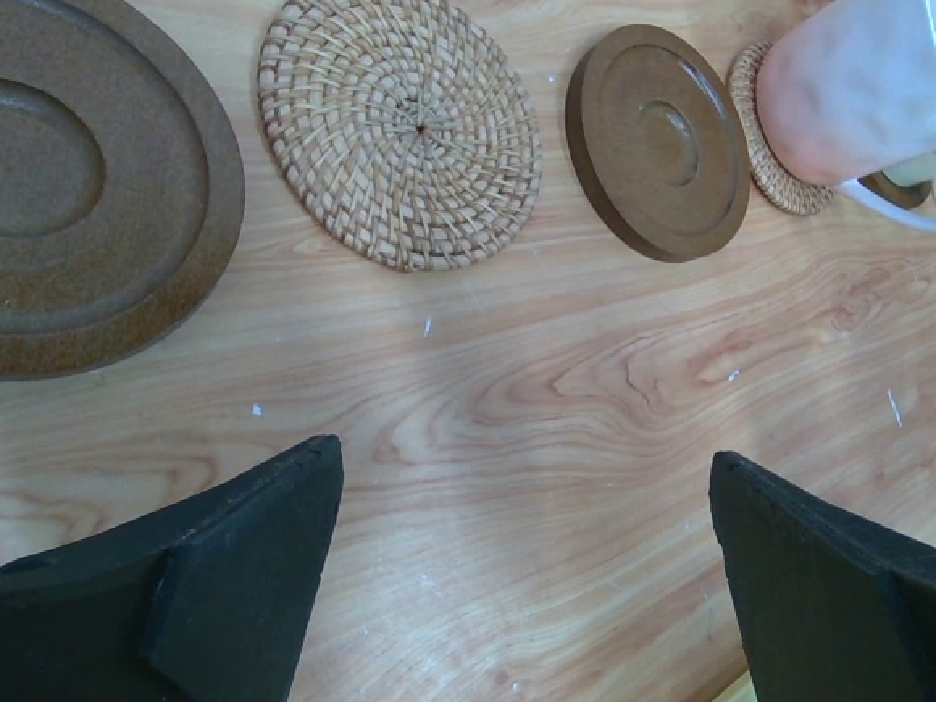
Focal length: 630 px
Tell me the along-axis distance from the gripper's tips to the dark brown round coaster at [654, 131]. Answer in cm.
19.4 cm
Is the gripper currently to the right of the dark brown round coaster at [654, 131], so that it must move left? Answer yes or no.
no
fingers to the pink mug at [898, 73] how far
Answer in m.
0.255 m
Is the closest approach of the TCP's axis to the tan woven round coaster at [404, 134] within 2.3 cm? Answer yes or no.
no
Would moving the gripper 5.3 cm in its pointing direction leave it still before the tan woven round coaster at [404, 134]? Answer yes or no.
yes
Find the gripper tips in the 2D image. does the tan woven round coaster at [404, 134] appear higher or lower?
higher
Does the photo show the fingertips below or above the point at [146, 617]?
above
